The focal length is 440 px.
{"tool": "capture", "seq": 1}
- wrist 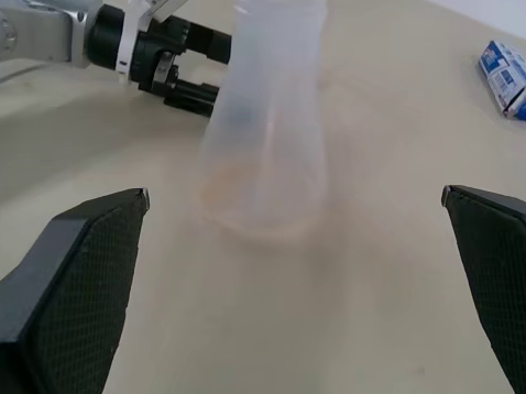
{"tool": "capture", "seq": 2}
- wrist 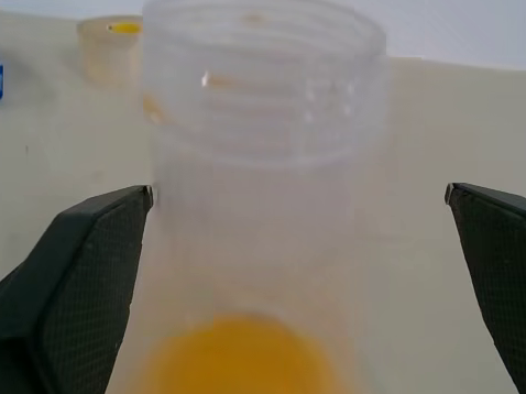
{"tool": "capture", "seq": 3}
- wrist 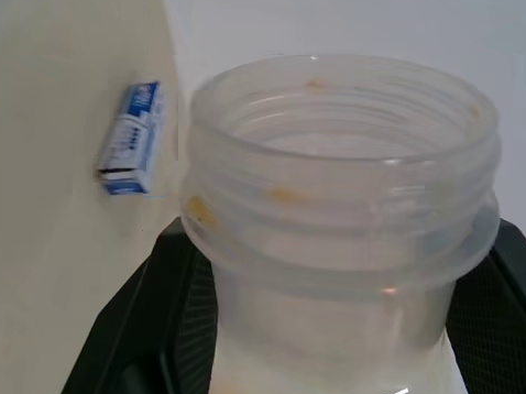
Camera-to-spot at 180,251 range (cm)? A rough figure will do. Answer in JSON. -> {"answer_cm": 7}
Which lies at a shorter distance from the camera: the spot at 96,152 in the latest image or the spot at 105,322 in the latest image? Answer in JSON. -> {"answer": "spot at 105,322 in the latest image"}
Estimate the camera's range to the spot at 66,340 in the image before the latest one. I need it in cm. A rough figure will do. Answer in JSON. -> {"answer_cm": 6}
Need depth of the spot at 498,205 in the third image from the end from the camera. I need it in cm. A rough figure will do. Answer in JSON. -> {"answer_cm": 8}
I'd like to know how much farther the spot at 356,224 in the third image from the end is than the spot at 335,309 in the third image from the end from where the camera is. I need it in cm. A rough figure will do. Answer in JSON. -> {"answer_cm": 5}
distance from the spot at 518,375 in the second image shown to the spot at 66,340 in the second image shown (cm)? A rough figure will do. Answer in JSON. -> {"answer_cm": 7}
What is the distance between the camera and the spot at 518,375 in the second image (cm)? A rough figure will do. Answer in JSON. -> {"answer_cm": 7}
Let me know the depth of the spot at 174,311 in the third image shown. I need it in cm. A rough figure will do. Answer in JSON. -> {"answer_cm": 6}
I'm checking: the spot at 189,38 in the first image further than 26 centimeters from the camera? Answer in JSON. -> {"answer": true}
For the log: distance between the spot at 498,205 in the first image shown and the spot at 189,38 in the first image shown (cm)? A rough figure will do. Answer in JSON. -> {"answer_cm": 32}
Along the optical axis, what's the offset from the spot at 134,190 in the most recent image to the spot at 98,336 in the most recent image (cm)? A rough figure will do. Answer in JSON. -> {"answer_cm": -31}
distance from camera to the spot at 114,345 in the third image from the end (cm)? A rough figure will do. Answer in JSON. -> {"answer_cm": 8}
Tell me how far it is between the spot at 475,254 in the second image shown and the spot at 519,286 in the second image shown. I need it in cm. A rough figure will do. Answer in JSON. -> {"answer_cm": 2}
